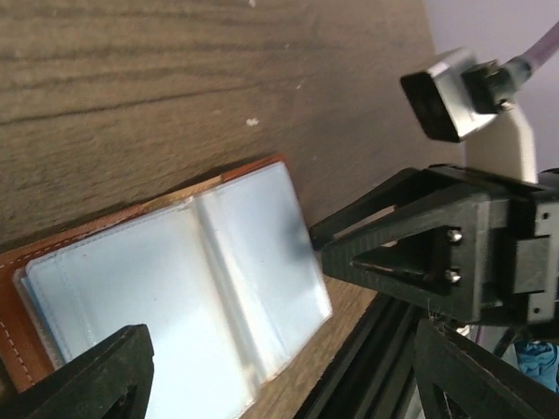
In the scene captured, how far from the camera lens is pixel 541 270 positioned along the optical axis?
15.6 centimetres

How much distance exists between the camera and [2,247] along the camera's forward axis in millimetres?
110

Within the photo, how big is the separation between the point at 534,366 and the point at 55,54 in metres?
0.871

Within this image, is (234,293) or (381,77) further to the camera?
(381,77)

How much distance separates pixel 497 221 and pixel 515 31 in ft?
1.734

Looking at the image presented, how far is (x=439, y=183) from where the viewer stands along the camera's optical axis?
0.665 ft

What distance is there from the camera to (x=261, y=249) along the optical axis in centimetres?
18.3

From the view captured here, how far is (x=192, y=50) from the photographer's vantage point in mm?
180

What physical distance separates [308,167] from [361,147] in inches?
3.35

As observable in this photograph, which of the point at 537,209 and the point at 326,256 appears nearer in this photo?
the point at 537,209

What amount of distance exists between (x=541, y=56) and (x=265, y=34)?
0.486 ft

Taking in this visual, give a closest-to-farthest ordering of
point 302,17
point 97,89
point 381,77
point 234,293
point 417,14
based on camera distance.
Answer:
point 97,89 → point 234,293 → point 302,17 → point 381,77 → point 417,14

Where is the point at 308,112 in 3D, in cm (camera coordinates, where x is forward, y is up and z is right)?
(25.4, 6.7, 2.0)

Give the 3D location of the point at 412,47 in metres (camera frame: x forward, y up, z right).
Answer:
(0.467, 0.208, 0.171)

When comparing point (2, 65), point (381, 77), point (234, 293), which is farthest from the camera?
point (381, 77)

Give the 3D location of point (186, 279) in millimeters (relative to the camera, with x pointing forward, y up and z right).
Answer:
(146, -28, -37)

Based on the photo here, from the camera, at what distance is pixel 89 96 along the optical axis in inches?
5.40

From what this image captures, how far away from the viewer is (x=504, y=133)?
0.584ft

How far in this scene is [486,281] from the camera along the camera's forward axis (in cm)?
16.8

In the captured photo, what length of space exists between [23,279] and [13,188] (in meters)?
0.029

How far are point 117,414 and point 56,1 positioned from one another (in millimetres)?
140

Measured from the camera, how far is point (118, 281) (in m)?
0.124

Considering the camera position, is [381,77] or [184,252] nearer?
[184,252]
